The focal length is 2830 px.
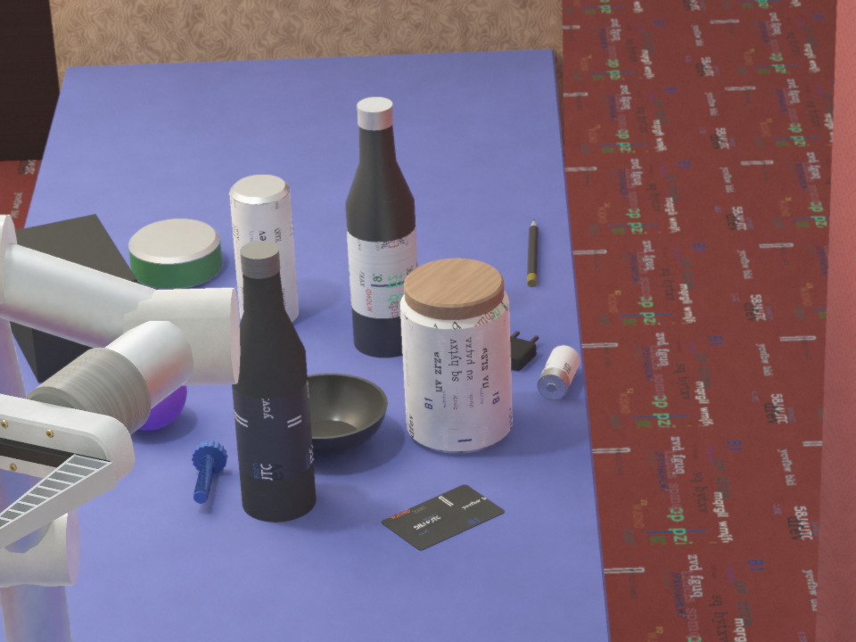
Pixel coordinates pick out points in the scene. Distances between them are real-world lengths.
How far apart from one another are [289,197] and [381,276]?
11.6 cm

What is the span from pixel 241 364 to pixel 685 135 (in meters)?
2.69

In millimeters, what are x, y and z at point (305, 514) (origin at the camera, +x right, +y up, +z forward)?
(-98, -155, 2269)

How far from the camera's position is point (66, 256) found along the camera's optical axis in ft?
8.19

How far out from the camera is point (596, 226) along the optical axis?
452.1 cm

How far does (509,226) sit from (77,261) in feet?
1.43

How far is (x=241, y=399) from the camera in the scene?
221.5 cm

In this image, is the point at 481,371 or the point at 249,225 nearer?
the point at 481,371

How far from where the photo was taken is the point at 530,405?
7.883 ft

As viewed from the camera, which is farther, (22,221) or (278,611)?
(22,221)

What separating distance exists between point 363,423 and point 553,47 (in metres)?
0.79

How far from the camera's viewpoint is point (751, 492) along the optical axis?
3830 mm

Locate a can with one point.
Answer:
(176, 254)

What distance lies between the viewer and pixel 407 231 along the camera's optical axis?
2432mm

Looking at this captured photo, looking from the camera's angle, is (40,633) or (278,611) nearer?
(40,633)

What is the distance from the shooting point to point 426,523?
224.9 centimetres

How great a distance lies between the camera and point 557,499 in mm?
2274

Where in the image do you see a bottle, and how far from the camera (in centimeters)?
(379,234), 242.2 centimeters

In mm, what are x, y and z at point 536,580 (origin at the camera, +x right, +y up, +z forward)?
(83, -200, 2176)
